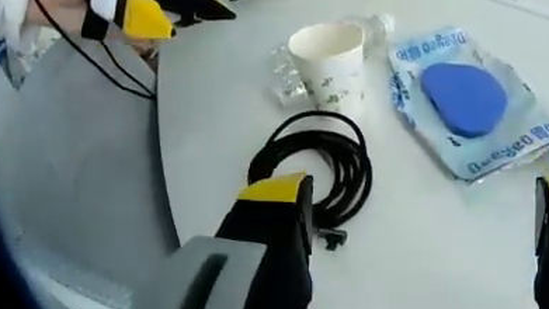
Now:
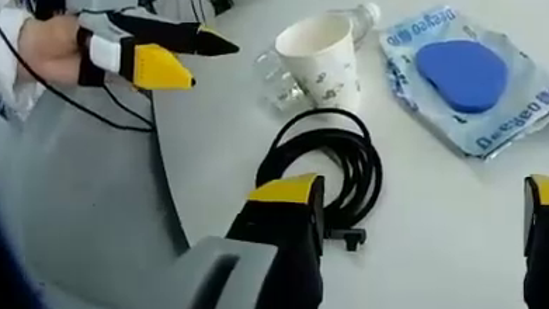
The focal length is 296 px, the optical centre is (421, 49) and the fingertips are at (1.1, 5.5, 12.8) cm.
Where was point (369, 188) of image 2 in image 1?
[357, 193]
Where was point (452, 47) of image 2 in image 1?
[458, 70]
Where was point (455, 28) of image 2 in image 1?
[465, 52]
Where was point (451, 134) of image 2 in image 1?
[444, 154]
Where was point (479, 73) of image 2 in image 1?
[480, 99]
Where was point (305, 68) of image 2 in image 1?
[313, 70]
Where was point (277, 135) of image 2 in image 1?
[276, 129]
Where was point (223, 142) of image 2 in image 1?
[222, 126]
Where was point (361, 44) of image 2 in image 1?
[370, 54]
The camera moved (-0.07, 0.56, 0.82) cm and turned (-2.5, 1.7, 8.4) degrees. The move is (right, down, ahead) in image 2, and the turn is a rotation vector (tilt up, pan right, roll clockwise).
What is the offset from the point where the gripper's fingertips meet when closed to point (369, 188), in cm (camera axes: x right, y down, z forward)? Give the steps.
Match in image 1: (357, 193)
Lens distortion: too large to triangulate
Depth by eye ~ 19.6 cm
Right of the camera ~ -3.7 cm
Down from the camera ~ 10.0 cm
From the fingertips = (right, down, depth) - fingertips = (-3.7, 10.0, 19.6) - (1.1, 5.5, 12.8) = (-4.8, 4.5, 6.8) cm
Between the fingers? no
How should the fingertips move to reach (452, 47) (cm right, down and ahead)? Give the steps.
Match in image 1: (458, 70)
Lens distortion: small
Without the rotation = (458, 70) rotated by (2.5, -1.7, -8.4) degrees = (451, 52)
Shift in y = 52 - 47 = 5 px, too small to triangulate
Depth by eye ~ 31.7 cm
Right of the camera = (x - centre x) * depth / focal length = (452 - 421) * 31.7 / 296 = 3.3 cm
Down from the camera = (y - centre y) * depth / focal length = (47 - 49) * 31.7 / 296 = -0.2 cm
From the fingertips = (right, down, depth) - fingertips = (3.3, -0.2, 31.7) - (1.1, 5.5, 12.8) = (2.2, -5.7, 18.9) cm
Between the fingers? no
